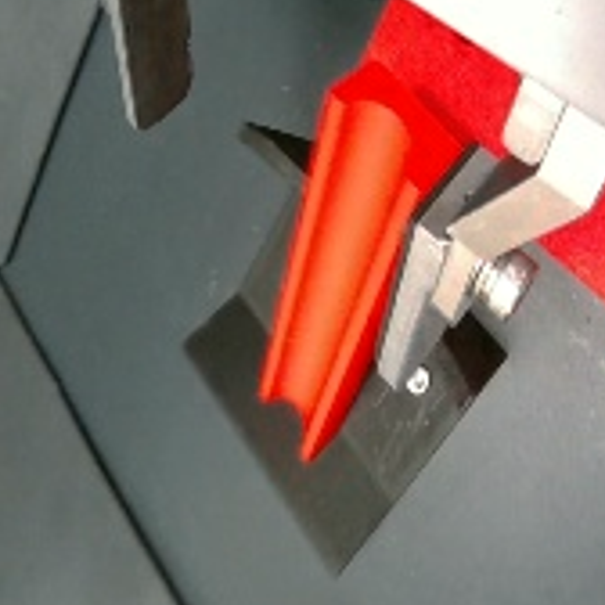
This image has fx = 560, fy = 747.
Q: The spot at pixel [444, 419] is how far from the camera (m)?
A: 0.269
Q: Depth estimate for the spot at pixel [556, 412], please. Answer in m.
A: 0.254
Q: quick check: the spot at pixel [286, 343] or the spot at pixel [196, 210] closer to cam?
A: spot at pixel [286, 343]
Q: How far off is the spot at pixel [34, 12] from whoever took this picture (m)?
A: 0.348
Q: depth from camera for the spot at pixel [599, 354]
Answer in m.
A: 0.246
